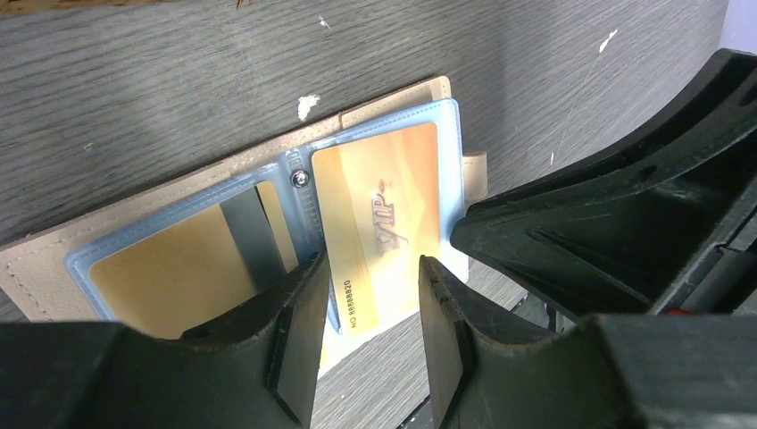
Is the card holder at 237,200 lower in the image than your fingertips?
No.
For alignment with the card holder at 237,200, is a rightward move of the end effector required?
No.
